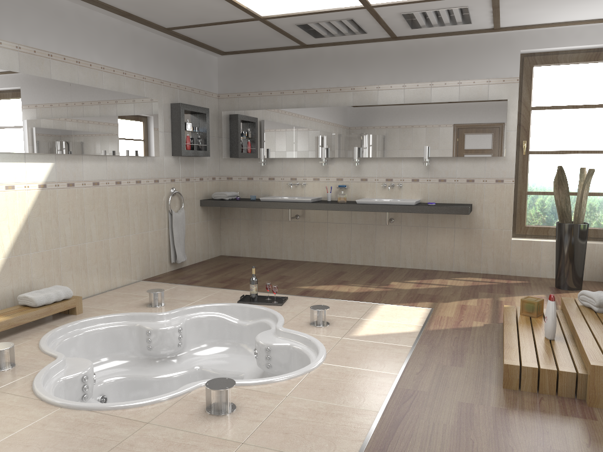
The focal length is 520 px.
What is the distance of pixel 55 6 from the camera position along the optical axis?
170 inches

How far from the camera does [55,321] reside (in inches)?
160

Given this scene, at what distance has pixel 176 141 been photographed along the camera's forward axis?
588cm

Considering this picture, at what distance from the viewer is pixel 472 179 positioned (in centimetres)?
580

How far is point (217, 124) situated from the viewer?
22.4 feet

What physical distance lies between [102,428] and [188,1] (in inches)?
139

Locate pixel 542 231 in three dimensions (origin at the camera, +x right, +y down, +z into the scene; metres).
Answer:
(2.65, 0.06, 5.75)

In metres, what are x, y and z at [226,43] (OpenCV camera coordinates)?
(-0.86, -2.10, 5.99)

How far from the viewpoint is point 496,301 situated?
15.3ft

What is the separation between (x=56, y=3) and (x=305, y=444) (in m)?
4.04

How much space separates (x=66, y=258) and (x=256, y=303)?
170 cm

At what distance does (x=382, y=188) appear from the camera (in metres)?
6.17

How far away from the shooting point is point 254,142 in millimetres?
6618

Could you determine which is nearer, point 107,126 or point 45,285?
point 45,285

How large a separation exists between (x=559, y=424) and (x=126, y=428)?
6.60 ft

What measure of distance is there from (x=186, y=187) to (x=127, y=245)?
48.2 inches

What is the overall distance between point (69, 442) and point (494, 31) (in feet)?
17.2

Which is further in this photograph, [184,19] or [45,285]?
[184,19]

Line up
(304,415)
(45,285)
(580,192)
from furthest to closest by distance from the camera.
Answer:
(580,192) → (45,285) → (304,415)

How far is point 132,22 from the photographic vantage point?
511 cm

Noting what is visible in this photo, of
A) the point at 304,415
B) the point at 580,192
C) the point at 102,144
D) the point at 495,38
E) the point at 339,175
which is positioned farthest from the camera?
the point at 339,175

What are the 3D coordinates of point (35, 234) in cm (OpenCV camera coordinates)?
(-216, 7, 423)
